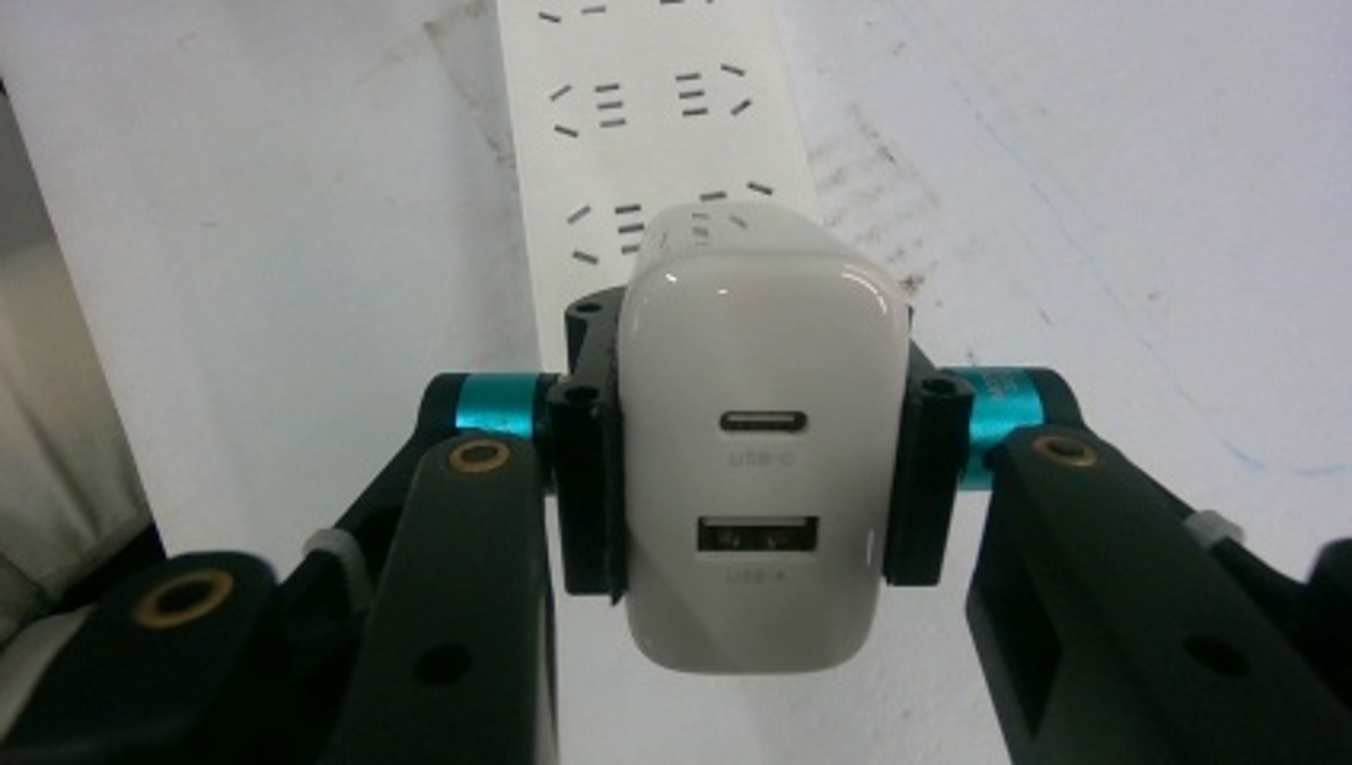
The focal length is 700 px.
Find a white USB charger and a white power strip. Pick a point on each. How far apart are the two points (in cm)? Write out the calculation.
White USB charger: at (763, 463), depth ~ 8.7 cm
White power strip: at (639, 109), depth ~ 21.1 cm
Gap across the image ~ 9.6 cm
Depth gap = 21.1 - 8.7 = 12.4 cm
Straight-line distance = sqrt(gap across the image**2 + depth gap**2) = sqrt(9.6**2 + 12.4**2) = 15.7 cm
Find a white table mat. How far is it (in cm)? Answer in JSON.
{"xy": [1082, 205], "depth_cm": 24.0}
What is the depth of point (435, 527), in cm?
6.4
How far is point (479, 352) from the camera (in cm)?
22.1
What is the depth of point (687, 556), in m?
0.092
